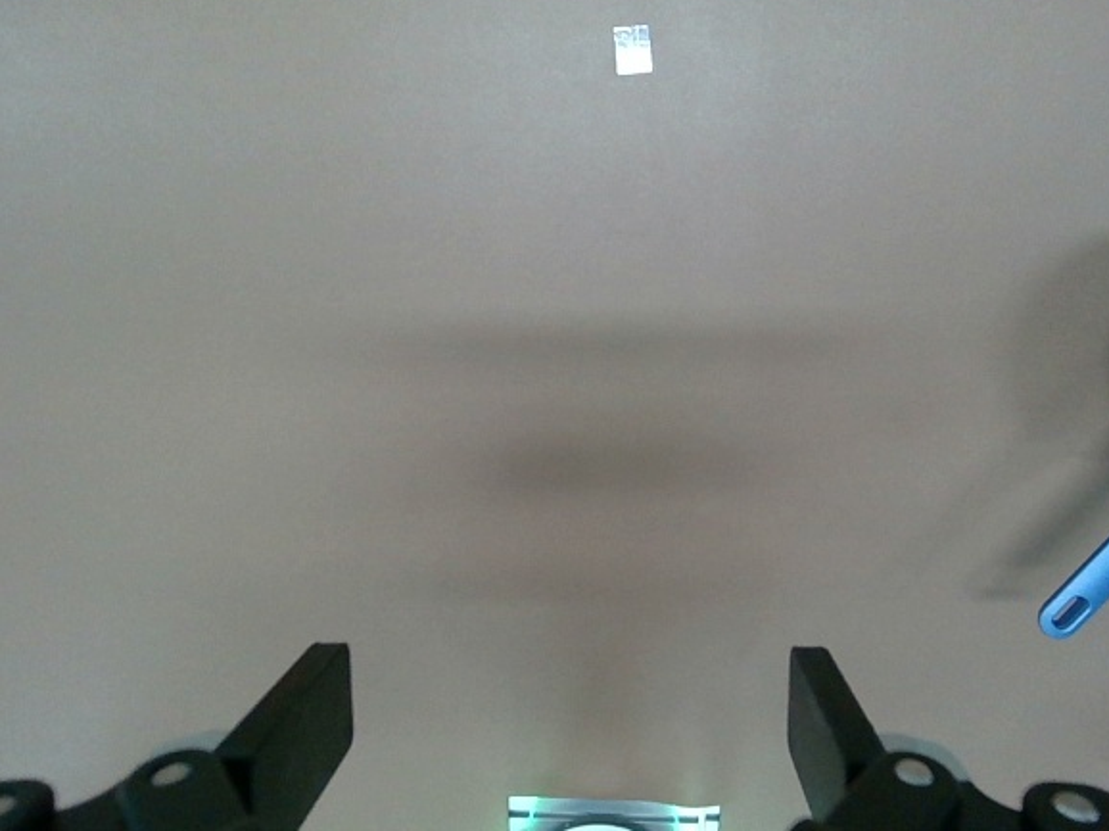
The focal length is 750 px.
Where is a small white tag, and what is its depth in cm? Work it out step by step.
Position in the image: (634, 48)
Endpoints: (631, 26), (634, 74)
Size in the image = sqrt((634 - 631)^2 + (74 - 26)^2) = 48 px
True size: about 3.1 cm
Distance = focal length * true size / size in the image = 750 * 3.1 / 48 = 48.4 cm
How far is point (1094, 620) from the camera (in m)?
0.616
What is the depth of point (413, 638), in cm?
64.0
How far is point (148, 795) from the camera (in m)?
0.099
